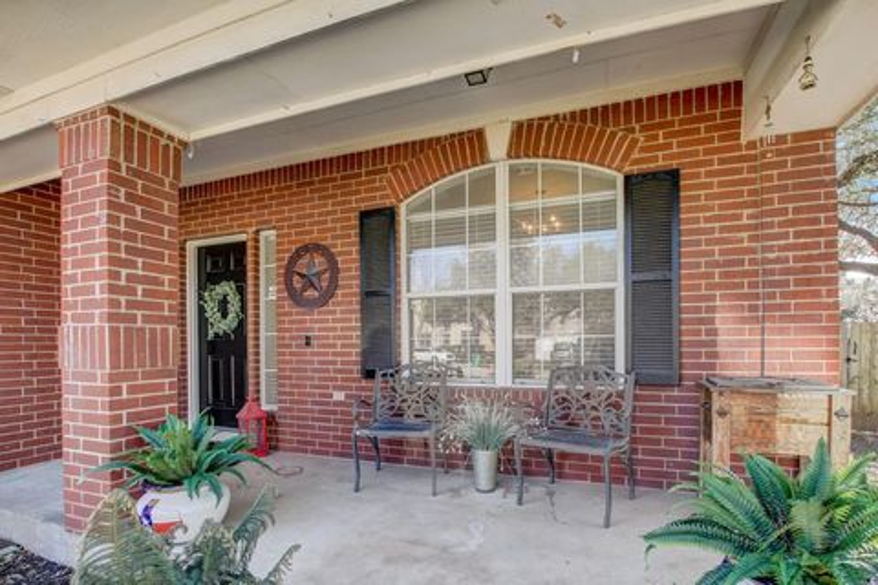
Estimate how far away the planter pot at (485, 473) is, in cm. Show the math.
Edges: (485, 449), (485, 493)
Actual size: about 27.8 cm
Size in pixels = 493 - 449 = 44 px
Focal length: about 490 px
Depth = focal length * actual size / size in pixels = 490 * 27.8 / 44 = 309.6 cm
